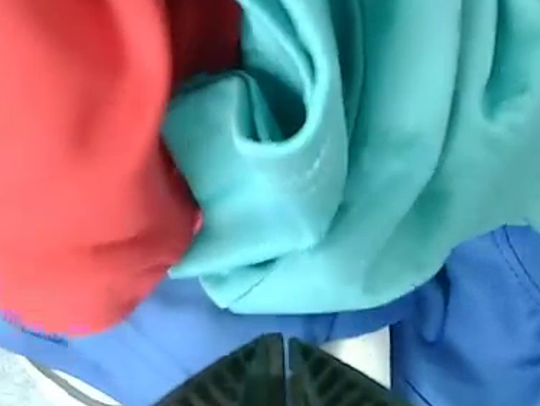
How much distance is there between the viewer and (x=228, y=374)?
11.3 centimetres

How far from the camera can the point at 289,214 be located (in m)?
0.151

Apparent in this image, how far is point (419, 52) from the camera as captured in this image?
13.5 cm

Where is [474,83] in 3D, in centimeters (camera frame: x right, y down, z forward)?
(4.8, -2.8, 15.1)

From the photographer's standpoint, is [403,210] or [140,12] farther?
[403,210]

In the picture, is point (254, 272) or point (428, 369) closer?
point (254, 272)

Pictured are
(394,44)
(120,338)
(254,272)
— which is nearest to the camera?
(394,44)

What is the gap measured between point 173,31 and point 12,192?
4.5cm

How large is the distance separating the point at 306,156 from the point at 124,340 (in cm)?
12.5

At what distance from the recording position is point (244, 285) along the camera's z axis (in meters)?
0.168

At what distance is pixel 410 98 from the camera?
0.458 ft

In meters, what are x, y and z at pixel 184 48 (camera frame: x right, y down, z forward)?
(-0.018, -0.032, 0.140)

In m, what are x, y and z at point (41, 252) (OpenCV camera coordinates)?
(-0.041, 0.009, 0.122)

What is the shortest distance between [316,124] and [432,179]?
62mm

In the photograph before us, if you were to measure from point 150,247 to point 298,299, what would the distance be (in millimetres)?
39

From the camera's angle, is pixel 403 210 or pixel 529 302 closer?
pixel 403 210

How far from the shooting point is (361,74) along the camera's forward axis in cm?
14.6

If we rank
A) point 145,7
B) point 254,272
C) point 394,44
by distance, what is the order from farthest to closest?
point 254,272 → point 394,44 → point 145,7

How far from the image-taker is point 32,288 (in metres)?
0.128

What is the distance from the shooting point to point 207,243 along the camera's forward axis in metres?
0.171

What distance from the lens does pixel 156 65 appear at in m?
0.112

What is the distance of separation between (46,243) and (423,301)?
14.7 cm
